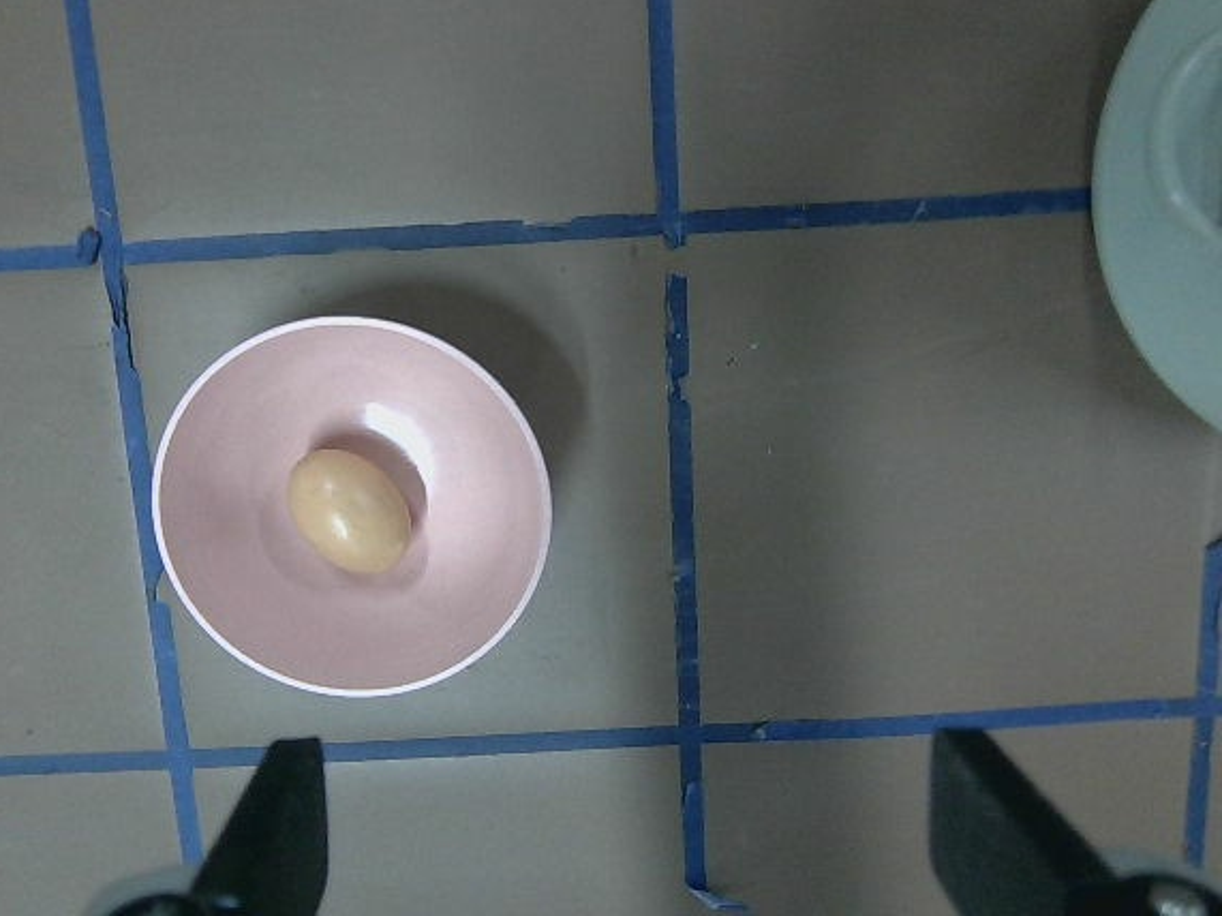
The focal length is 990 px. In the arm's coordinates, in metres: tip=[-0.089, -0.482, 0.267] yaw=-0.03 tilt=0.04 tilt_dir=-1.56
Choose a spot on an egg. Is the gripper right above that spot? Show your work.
Egg: pixel (349, 508)
Where the gripper would land: (574, 439)
Error right in the picture ~ -0.093 m
Error up in the picture ~ -0.020 m
Picture right, in the arm's axes = (cos(yaw), sin(yaw)) = (cos(-0.03), sin(-0.03)) = (1.000, -0.030)
Picture up, in the arm's axes = (-sin(yaw), cos(yaw)) = (0.030, 1.000)
Move = error right * picture right + error up * picture up = -0.093 * (1.000, -0.030) + (-0.020) * (0.030, 1.000) = (-0.094, -0.017) m
New position = tip + move = (-0.089, -0.482) + (-0.094, -0.017) = (-0.183, -0.499) m
Length of the move = sqrt((-0.094)**2 + (-0.017)**2) = 0.096 m
Lined up (within 0.02 m)? 0.096 >= 0.02, so no
